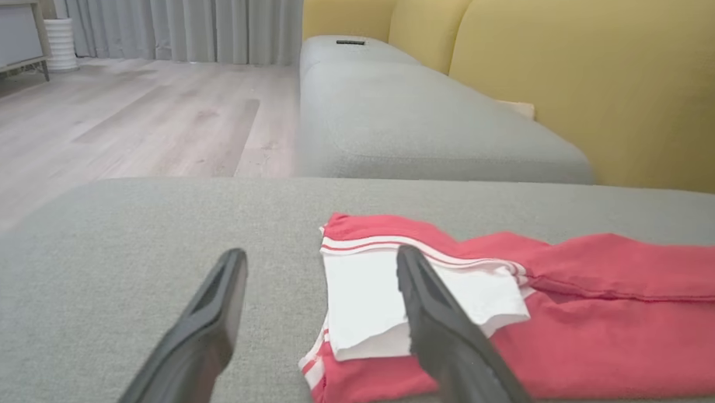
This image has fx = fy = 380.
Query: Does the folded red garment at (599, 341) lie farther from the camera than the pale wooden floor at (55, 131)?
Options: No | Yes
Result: No
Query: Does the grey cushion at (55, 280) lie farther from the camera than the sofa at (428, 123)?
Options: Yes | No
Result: No
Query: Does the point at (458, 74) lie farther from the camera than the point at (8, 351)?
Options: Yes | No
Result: Yes
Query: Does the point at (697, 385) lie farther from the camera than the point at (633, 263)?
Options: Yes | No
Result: No
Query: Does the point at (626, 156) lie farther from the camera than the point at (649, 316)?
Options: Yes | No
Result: Yes
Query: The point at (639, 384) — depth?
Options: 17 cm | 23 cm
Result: 23 cm
